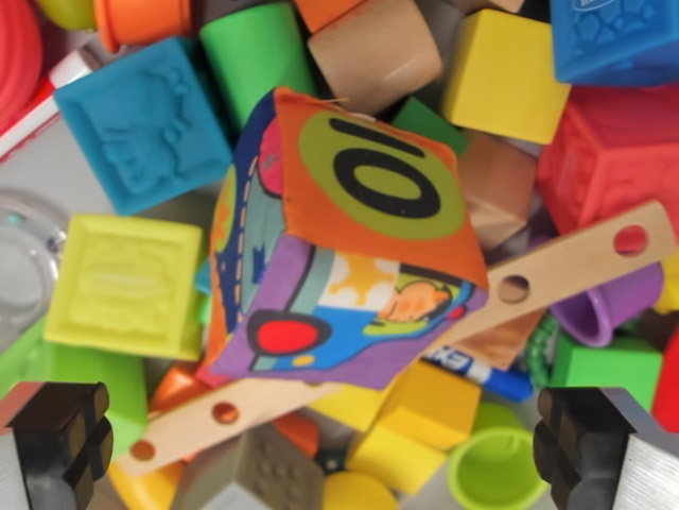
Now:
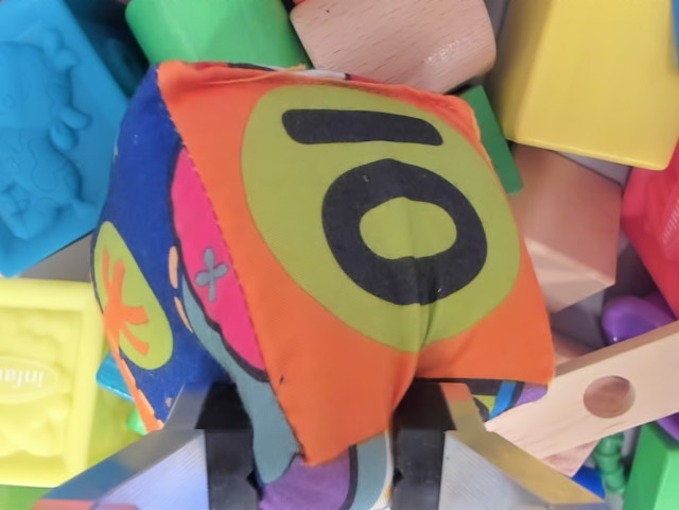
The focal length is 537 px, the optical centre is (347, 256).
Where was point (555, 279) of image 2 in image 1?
[485, 222]
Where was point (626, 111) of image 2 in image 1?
[525, 105]
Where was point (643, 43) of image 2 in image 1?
[534, 61]
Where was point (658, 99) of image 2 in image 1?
[545, 97]
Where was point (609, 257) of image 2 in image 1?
[523, 206]
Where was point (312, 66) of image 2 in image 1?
[322, 76]
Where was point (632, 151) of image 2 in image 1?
[530, 131]
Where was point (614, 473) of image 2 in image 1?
[540, 372]
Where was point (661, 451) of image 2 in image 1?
[569, 349]
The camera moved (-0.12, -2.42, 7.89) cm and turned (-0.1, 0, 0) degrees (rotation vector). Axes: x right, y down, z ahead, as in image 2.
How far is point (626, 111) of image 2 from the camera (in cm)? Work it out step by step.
Same point in image 1: (525, 105)
Lens distortion: small
Corrected for the turn = (525, 105) rotated by (0.1, 0, 0) degrees = (525, 104)
Parallax in x = 525 - 626 = -101 px
Pixels from centre = 525 - 347 = 178 px
Depth = (focal length × move right - pixels from centre × move ahead) / parallax = (537 × (-0.12) - 178 × 7.89) / (-101) = (-64.44 - 1404.42) / (-101) = -1468.86 / (-101) = 14.5 cm
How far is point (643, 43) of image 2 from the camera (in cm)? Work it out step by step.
Same point in image 1: (534, 61)
Lens distortion: small
Corrected for the turn = (534, 61) rotated by (0.1, 0, 0) degrees = (534, 60)
Parallax in x = 534 - 643 = -109 px
Pixels from centre = 534 - 347 = 187 px
Depth = (focal length × move right - pixels from centre × move ahead) / parallax = (537 × (-0.12) - 187 × 7.89) / (-109) = (-64.44 - 1475.43) / (-109) = -1539.87 / (-109) = 14.1 cm
